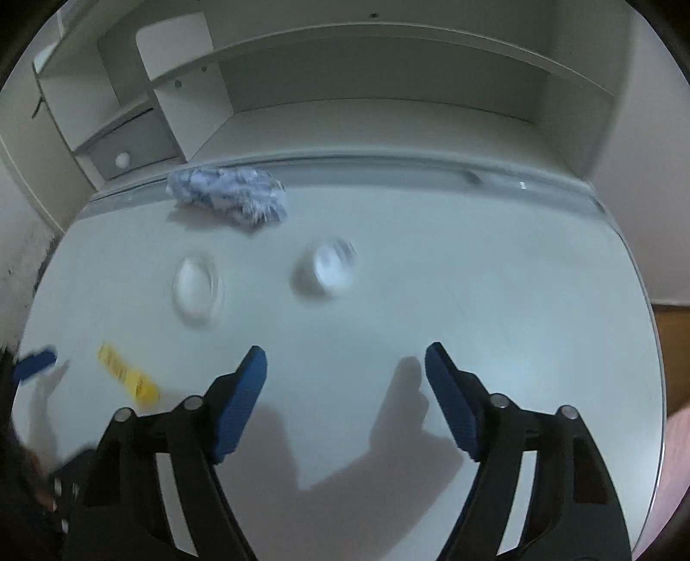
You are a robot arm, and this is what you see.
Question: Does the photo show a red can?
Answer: No

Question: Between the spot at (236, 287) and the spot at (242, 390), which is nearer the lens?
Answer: The spot at (242, 390)

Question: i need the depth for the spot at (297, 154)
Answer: 23.2cm

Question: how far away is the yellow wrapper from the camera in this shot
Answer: 11.9cm

